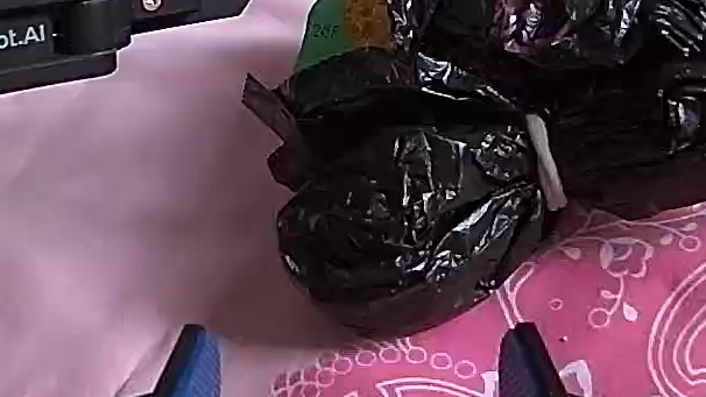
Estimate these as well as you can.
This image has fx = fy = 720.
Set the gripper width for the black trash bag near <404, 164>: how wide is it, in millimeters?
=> 62 mm.
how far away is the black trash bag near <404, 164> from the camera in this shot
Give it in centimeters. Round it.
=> 15 cm.
